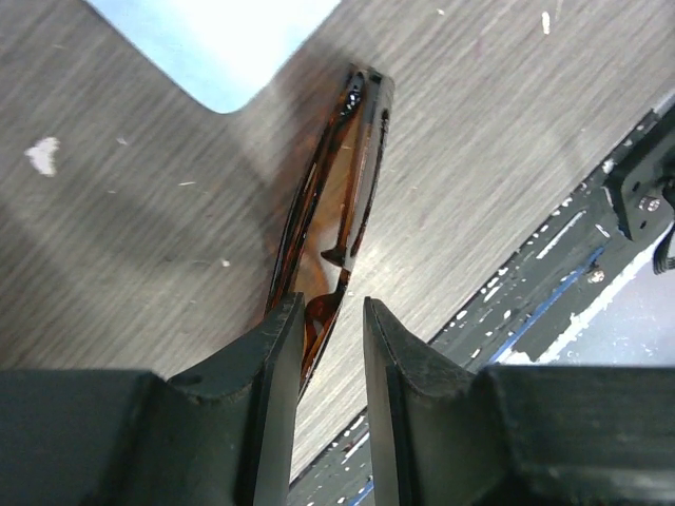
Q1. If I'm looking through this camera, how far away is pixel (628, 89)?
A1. 20.8 centimetres

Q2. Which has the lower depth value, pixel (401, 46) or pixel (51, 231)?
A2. Pixel (51, 231)

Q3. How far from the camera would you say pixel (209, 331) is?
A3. 16.1 centimetres

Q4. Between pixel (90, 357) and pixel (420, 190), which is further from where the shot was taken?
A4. Pixel (420, 190)

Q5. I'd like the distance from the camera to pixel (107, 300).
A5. 13.7 centimetres

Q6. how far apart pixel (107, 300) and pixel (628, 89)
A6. 25.5 centimetres

